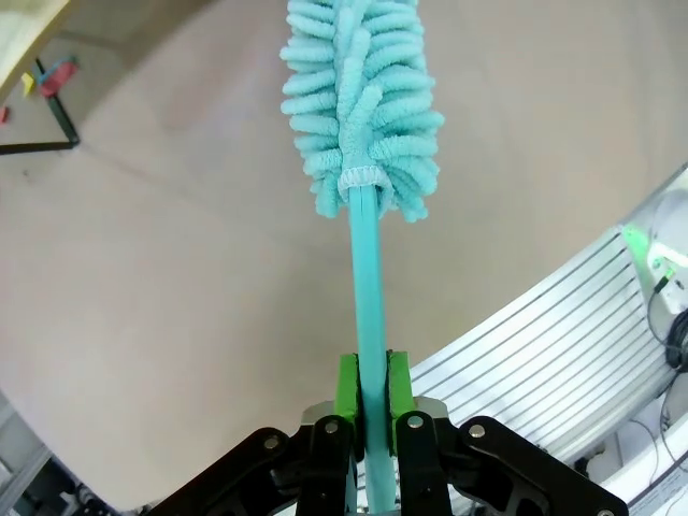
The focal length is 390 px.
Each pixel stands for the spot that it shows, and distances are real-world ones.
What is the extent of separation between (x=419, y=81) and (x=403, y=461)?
120 millimetres

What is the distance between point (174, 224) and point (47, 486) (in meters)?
1.869

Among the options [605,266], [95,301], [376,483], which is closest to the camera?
[376,483]

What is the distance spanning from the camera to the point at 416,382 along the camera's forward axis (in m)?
0.564

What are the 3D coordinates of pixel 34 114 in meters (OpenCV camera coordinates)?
(-0.348, -0.166, 0.307)

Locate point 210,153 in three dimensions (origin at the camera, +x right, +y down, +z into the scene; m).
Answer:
(-0.127, -0.102, 0.331)

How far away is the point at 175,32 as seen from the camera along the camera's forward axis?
0.297 m

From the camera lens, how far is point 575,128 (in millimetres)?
331

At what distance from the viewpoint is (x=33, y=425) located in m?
0.419

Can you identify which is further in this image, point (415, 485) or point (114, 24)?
point (114, 24)

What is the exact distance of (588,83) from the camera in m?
0.318

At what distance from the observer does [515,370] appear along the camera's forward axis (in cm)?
56.6

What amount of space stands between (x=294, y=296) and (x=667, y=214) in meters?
0.572

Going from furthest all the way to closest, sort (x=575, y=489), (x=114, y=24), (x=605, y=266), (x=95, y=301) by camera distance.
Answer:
(x=605, y=266)
(x=95, y=301)
(x=114, y=24)
(x=575, y=489)

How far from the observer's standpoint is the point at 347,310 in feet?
1.235

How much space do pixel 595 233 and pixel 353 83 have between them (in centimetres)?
35.7

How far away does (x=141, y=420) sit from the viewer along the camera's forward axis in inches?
16.21

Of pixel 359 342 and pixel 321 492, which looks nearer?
pixel 321 492

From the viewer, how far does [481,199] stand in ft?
1.147

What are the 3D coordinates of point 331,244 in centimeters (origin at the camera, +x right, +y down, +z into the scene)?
(-1.6, -1.9, 35.8)

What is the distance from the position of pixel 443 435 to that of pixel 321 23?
0.146 metres

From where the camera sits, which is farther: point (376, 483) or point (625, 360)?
point (625, 360)

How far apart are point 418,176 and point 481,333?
0.465 m
